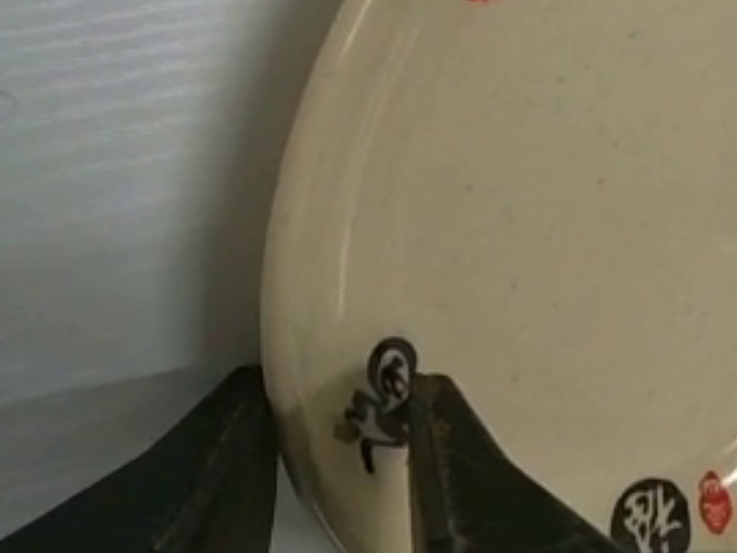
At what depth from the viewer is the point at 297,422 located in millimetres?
140

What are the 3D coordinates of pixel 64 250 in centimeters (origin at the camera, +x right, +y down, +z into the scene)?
(-3.6, -0.3, 12.8)

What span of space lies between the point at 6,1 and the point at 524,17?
0.063 metres

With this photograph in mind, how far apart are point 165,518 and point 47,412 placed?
5.0 cm

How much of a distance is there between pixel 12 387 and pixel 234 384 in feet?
0.089

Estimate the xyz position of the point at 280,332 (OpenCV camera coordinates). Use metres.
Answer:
(-0.011, 0.007, 0.134)

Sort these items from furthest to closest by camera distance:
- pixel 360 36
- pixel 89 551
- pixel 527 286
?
pixel 527 286 → pixel 360 36 → pixel 89 551

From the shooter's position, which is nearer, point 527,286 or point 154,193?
point 154,193

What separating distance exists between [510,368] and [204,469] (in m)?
0.070

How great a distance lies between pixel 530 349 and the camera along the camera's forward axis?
6.47 inches

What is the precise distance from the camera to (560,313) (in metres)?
0.164

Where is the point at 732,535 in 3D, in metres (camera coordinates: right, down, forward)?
(0.068, 0.048, 0.200)

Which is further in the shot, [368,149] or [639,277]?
[639,277]

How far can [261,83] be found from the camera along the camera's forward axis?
0.428 feet

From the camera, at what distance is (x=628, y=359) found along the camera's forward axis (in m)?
0.177

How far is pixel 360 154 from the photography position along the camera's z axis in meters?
0.132

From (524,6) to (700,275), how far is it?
64 millimetres

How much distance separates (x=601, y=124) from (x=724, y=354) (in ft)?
0.192

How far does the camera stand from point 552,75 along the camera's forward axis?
14.4 centimetres

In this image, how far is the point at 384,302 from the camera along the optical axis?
0.144m

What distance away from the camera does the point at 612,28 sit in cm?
14.5

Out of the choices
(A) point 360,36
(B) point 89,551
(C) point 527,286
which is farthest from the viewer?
(C) point 527,286

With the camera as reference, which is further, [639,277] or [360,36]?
[639,277]
